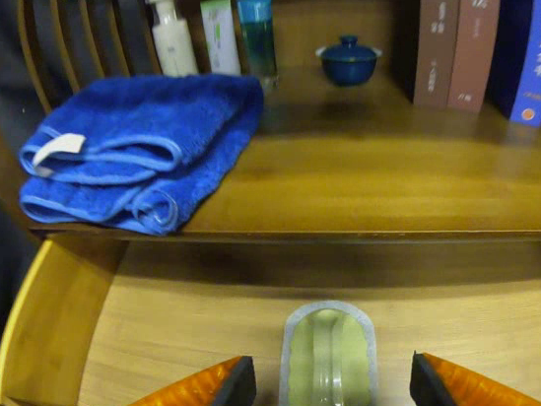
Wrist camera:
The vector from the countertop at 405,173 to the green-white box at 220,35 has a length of 0.285 m.
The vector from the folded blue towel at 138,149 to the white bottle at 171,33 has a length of 0.229 m.
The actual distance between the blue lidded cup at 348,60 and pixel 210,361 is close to 0.362 m.
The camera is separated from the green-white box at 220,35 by 0.332 m.
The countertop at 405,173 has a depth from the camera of 0.212 m.
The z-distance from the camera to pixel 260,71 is 0.356 m.
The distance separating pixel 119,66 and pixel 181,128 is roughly 0.257 m.
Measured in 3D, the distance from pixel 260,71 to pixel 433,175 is 0.253 m.
